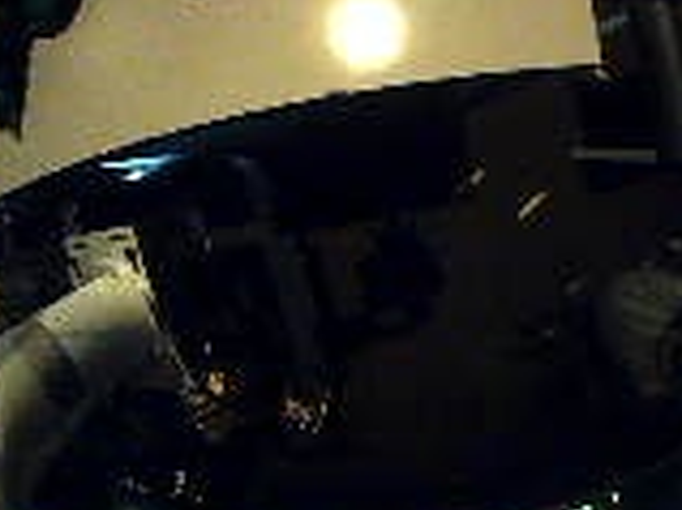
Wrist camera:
(1) Relative to the camera, is the surface at x=392, y=2 nearer than the surface at x=409, y=452?
Solution: yep
(2) How far into the scene is the surface at x=521, y=392, counting from the camera? Roughly is fine.
Solution: 1341 millimetres
(3) Is it the surface at x=199, y=220 or the surface at x=439, y=285 that's closer to the camera?
Solution: the surface at x=199, y=220
(4) Depth reading at the surface at x=341, y=229? Roughly is fine.
Solution: 1165 millimetres
(5) Let me know the depth of the surface at x=568, y=242. Roughly is fine.
Solution: 1099 millimetres
